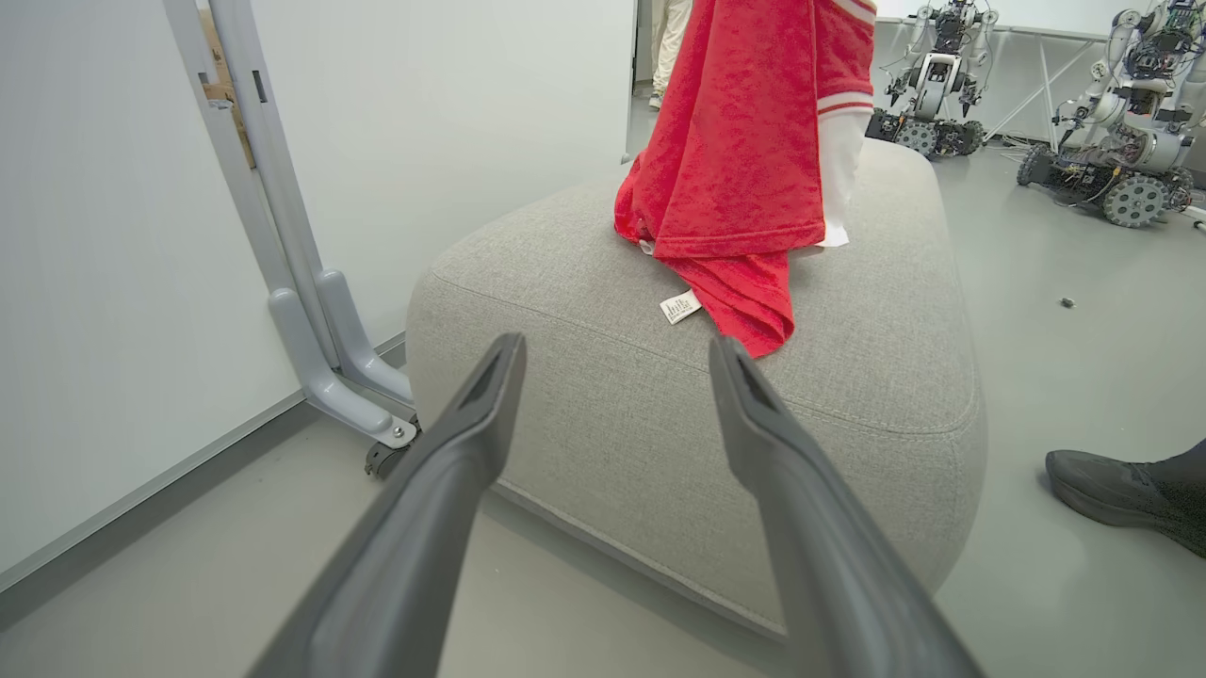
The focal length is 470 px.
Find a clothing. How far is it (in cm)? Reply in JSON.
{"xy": [744, 142], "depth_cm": 35.3}
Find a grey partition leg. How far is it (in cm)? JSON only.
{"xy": [311, 359], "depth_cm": 67.1}
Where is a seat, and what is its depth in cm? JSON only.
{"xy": [660, 396], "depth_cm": 36.6}
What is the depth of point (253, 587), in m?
0.52
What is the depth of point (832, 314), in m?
0.38
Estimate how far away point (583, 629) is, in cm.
49.9
